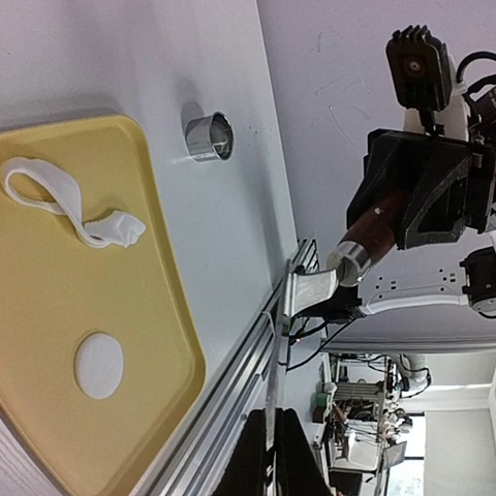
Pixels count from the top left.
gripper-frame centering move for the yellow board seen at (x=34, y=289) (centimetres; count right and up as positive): -16.8, -3.1
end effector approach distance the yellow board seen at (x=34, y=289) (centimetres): 10.7
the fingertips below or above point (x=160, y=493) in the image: above
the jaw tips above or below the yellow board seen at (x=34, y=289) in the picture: below
